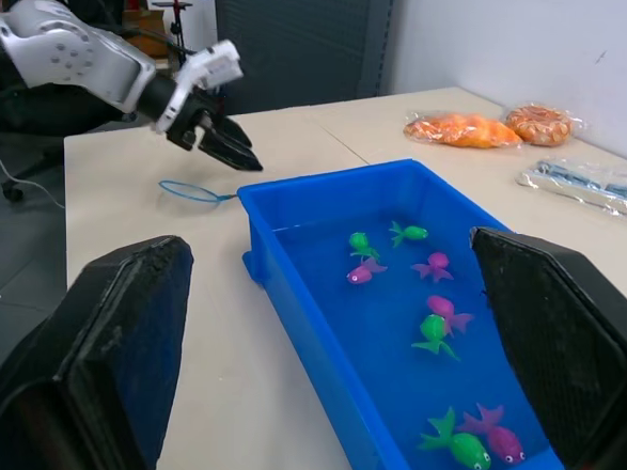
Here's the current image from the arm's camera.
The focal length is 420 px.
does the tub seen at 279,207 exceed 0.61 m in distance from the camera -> Nope.
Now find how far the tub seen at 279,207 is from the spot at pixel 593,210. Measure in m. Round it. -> 0.42
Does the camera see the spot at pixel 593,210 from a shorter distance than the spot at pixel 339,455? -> Nope.
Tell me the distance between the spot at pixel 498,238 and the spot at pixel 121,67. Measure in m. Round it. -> 0.41
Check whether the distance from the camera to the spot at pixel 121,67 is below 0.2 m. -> Nope.
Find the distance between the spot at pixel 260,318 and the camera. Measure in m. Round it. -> 0.36
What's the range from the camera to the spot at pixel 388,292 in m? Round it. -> 0.38
